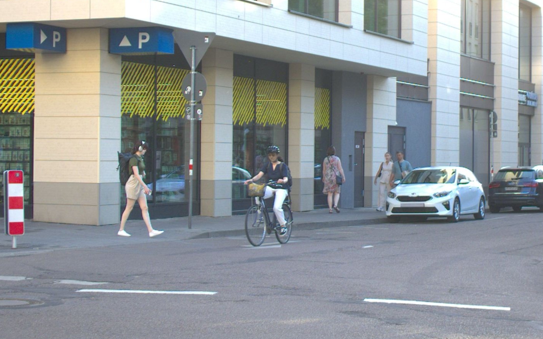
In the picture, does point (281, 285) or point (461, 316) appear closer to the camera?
point (461, 316)

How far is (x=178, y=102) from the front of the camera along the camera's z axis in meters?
28.5

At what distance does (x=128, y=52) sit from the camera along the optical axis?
2553 centimetres

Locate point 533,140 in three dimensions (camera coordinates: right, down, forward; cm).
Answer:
(1158, -127, 5781)

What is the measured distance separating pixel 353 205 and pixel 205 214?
8.10m

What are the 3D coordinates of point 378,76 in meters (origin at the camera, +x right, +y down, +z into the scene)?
(2.99, -2.57, 36.52)

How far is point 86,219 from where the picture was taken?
84.1 feet

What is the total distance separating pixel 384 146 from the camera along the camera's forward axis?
3861cm

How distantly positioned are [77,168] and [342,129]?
41.6ft

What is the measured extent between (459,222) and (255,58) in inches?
259

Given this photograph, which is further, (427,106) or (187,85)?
(427,106)

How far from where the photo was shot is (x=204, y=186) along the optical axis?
30.1 m

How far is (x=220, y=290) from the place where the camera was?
1551 centimetres

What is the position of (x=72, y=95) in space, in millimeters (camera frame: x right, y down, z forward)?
(-3892, -1429, 25752)

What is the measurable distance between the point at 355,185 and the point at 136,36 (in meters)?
10.5

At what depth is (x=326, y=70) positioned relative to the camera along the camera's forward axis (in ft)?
112

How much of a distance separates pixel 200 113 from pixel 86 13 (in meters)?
2.99

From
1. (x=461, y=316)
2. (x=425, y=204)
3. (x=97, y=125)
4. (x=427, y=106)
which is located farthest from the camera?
(x=427, y=106)

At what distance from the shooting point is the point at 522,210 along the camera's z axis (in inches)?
1598

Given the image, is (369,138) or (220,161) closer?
(220,161)

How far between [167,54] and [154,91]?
8.26 ft

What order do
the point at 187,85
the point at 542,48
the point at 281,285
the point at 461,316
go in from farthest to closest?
the point at 542,48 > the point at 187,85 > the point at 281,285 > the point at 461,316

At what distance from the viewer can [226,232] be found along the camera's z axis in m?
27.0
